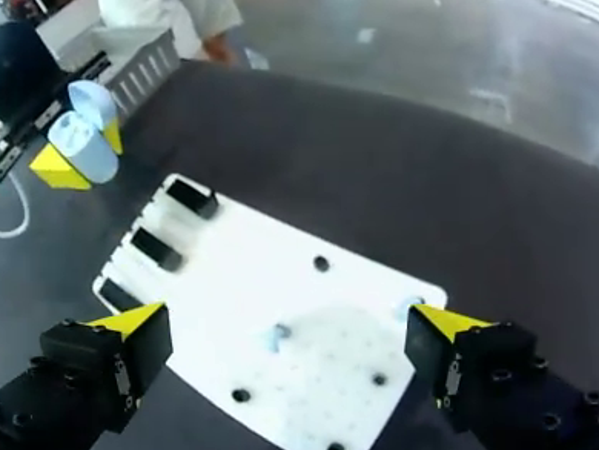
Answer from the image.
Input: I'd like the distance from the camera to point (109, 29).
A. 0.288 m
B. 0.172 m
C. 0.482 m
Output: C.
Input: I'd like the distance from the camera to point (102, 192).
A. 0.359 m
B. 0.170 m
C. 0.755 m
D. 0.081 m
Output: A.
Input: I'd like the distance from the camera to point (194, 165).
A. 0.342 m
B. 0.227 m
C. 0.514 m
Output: A.
